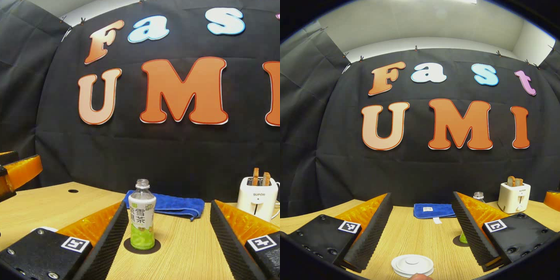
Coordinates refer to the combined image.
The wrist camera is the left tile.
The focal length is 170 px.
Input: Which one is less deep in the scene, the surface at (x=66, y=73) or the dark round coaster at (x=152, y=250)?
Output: The dark round coaster at (x=152, y=250).
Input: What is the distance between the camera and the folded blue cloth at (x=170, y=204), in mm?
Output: 605 millimetres.
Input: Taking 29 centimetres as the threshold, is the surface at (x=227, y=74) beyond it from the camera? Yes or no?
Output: Yes.
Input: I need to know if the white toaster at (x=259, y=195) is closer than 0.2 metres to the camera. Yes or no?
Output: No.
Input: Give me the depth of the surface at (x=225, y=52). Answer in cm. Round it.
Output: 56 centimetres.
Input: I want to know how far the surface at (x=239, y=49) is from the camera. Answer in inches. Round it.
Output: 21 inches.
